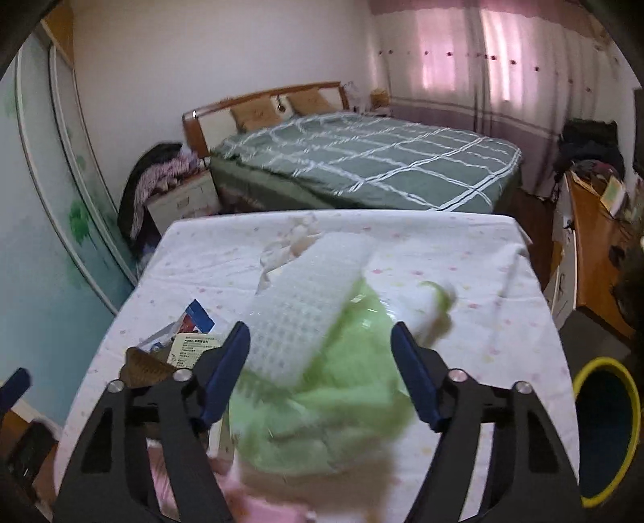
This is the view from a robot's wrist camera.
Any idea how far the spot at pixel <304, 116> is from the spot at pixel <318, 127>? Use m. In the real scene, the spot at pixel <304, 116> and the spot at pixel <318, 127> are separated by 0.24 m, point to point.
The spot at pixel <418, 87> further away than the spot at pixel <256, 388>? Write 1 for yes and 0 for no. 1
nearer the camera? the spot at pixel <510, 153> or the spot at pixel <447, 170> Of the two, the spot at pixel <510, 153> and the spot at pixel <447, 170>, the one nearest the camera is the spot at pixel <447, 170>.
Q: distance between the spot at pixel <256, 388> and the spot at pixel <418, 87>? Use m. The actual distance between the spot at pixel <256, 388> and the spot at pixel <418, 87> is close to 3.39 m.
